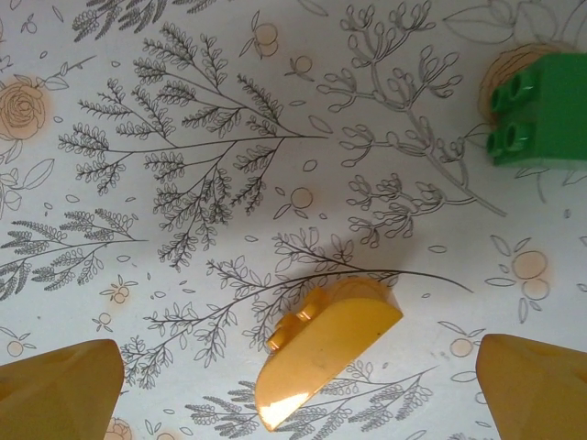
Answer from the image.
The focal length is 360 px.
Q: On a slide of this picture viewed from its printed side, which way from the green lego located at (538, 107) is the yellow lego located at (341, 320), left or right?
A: Left.
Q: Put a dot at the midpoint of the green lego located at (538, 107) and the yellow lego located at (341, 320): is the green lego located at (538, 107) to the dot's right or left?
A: Right.
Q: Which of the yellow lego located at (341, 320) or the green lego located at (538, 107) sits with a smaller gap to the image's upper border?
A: The green lego.
